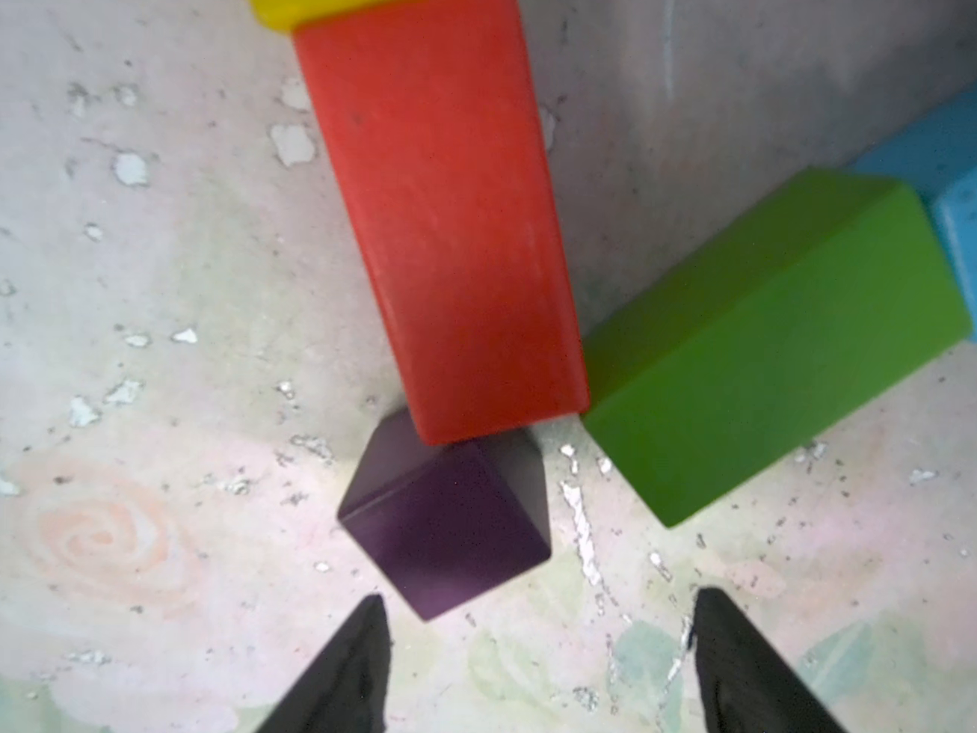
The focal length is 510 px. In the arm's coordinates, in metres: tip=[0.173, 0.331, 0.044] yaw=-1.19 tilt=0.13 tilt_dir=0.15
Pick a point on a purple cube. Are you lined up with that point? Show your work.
Purple cube: pixel (452, 520)
Spot straight below the gripper: (526, 494)
Gap right in the image: about -0.014 m
Gap up in the image: about 0.016 m, after correcting for the viewing angle (in raw pixels, the point is below the landing spot)
Image right, in the arm's axes = (cos(yaw), sin(yaw)) = (cos(-1.19), sin(-1.19)) = (0.372, -0.928)
Image up, in the arm's axes = (-sin(yaw), cos(yaw)) = (0.928, 0.372)
Move = gap right * image right + gap up * image up = -0.014 * (0.372, -0.928) + 0.016 * (0.928, 0.372) = (0.010, 0.019) m
Goal = tip + move = (0.173, 0.331) + (0.010, 0.019) = (0.183, 0.350) m
Distance to move = sqrt(0.010^2 + 0.019^2) = 0.021 m
Lined up (within 0.02 m)? 0.021 >= 0.02, so no
